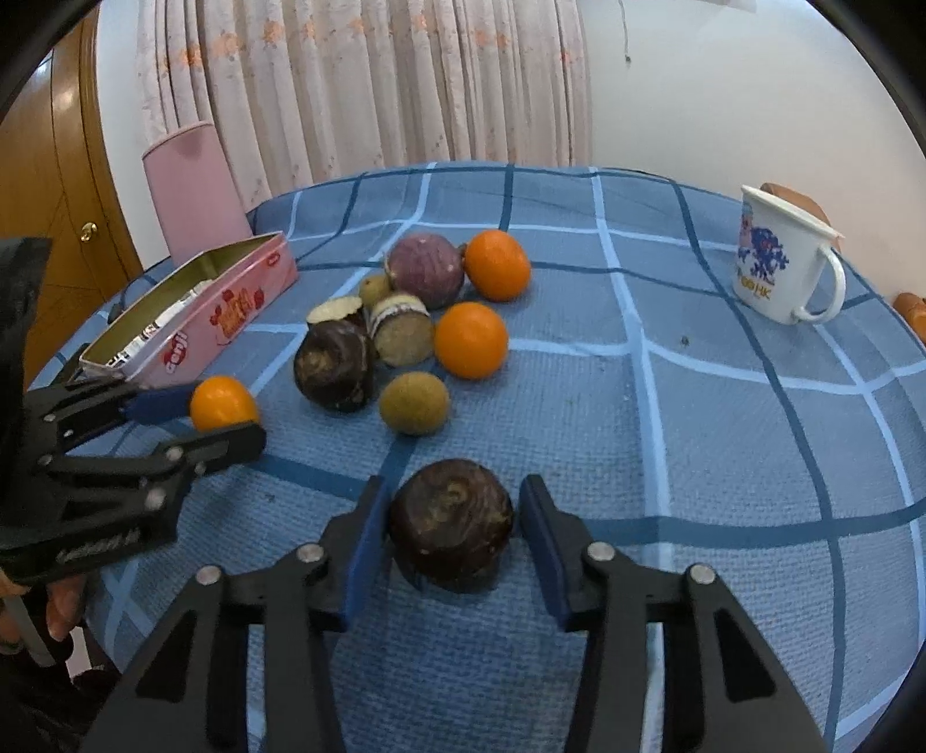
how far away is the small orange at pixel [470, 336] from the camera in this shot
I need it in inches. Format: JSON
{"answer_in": 6.3}
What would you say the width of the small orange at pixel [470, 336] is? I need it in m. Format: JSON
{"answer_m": 0.035}
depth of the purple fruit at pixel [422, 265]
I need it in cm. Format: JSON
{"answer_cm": 19.6}
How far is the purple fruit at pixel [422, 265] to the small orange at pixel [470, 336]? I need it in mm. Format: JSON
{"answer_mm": 67}
